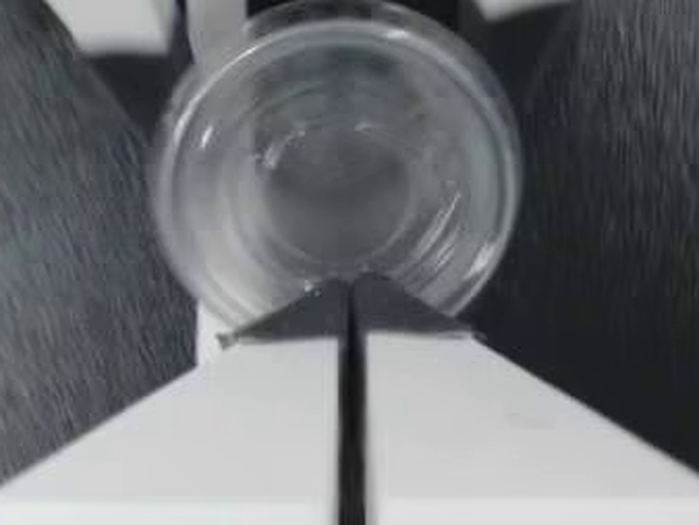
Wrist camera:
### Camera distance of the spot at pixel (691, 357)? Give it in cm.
18.6 centimeters

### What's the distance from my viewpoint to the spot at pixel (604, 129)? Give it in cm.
19.1 centimeters

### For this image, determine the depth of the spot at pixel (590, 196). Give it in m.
0.190 meters

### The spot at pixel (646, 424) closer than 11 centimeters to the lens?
no

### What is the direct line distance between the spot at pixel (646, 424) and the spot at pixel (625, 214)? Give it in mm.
30 millimeters

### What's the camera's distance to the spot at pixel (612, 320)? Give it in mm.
187 millimeters

